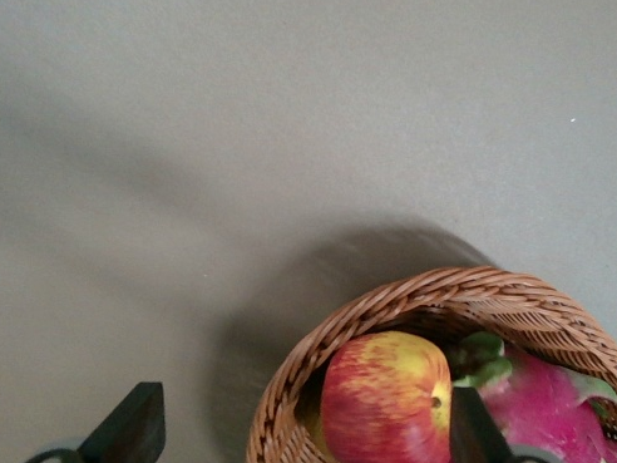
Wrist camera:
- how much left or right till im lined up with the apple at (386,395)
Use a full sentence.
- Relative to the jaws, the side-to-side position of the apple at (386,395) is 32 millimetres right.
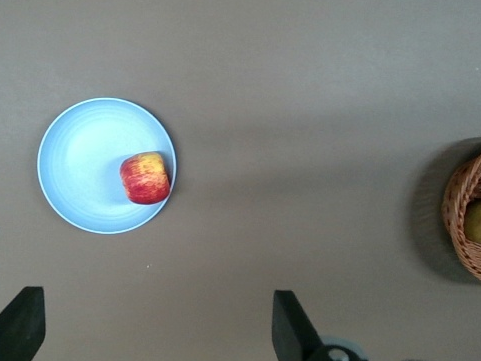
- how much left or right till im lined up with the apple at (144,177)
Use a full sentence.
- Relative to the jaws, the side-to-side position of the apple at (144,177) is 43 millimetres left.
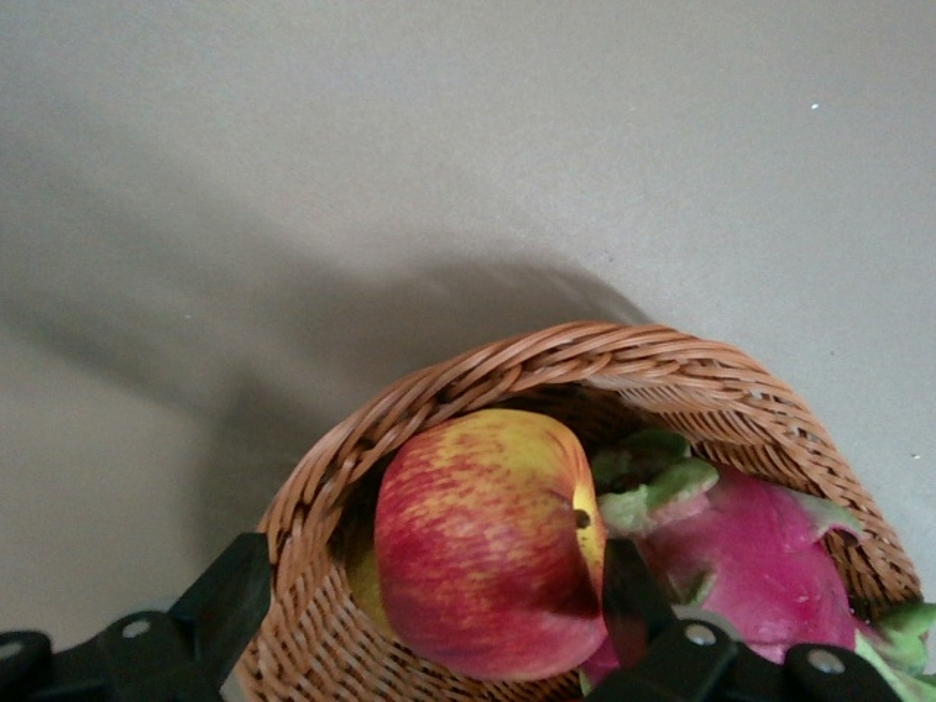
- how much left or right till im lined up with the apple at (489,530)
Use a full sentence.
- Relative to the jaws, the side-to-side position of the apple at (489,530) is 15 millimetres right.
